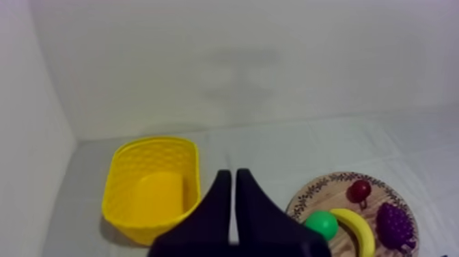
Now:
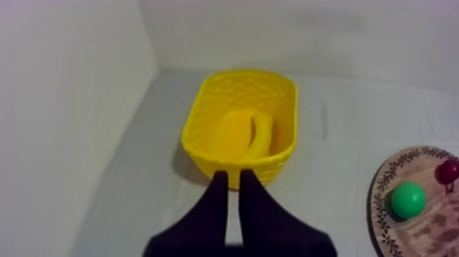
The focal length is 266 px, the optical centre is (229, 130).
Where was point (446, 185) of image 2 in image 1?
[359, 203]
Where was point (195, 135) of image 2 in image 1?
[114, 204]
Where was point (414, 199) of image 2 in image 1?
[325, 226]
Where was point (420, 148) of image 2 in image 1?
[327, 176]
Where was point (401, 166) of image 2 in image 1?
[310, 197]
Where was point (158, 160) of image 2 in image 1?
[87, 230]
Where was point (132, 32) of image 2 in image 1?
[47, 109]
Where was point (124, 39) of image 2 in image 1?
[40, 117]
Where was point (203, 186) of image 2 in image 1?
[131, 248]
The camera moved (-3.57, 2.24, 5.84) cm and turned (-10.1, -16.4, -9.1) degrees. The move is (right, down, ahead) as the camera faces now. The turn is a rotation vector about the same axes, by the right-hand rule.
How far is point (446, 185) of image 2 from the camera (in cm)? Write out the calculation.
Match in image 1: (359, 203)
Lens distortion: too large to triangulate
Depth by eye ~ 41.9 cm
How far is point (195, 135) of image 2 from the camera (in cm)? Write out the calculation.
Match in image 1: (114, 204)
Lens distortion: too large to triangulate
Depth by eye ~ 50.1 cm
